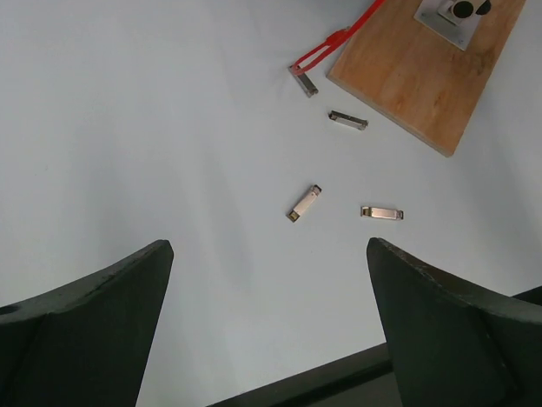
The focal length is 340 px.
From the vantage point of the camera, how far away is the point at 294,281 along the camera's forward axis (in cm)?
44.1

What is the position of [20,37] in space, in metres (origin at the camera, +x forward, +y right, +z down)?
(0.440, -0.325, -0.215)

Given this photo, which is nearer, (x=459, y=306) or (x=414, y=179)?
(x=459, y=306)

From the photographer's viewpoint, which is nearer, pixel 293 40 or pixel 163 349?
pixel 163 349

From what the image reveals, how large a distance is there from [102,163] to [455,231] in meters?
0.497

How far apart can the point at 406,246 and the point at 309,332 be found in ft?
0.593

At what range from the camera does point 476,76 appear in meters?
0.539

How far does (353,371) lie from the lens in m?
0.433

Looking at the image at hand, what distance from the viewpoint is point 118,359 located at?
0.326ft

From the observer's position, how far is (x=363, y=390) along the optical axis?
0.429 metres

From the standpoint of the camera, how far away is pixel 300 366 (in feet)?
1.393

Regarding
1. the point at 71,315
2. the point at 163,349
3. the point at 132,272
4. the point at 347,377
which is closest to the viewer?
the point at 71,315

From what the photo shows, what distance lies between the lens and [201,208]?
1.436 ft

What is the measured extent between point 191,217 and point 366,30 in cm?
38.4

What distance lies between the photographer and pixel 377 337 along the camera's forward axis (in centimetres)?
44.7

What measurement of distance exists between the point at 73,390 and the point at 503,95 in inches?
26.56

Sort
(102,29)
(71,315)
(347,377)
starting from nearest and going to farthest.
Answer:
(71,315)
(347,377)
(102,29)

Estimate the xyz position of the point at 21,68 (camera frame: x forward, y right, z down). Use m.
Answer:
(0.433, -0.320, -0.173)

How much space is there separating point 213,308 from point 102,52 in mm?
368

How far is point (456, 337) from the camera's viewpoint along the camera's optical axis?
0.257 ft

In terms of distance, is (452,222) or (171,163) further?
(452,222)

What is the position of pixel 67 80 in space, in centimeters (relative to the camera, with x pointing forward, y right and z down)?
(44.0, -26.5, -16.0)

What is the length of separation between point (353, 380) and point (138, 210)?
0.349 metres
